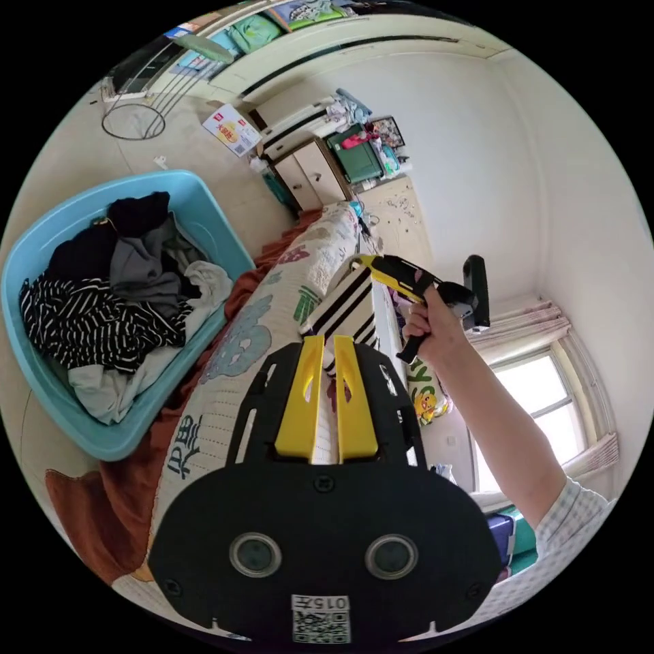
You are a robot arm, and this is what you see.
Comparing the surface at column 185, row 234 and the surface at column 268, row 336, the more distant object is the surface at column 185, row 234.
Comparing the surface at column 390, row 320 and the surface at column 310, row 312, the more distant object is the surface at column 390, row 320.
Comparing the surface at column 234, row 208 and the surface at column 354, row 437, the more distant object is the surface at column 234, row 208.
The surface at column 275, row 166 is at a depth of 108.5 centimetres.
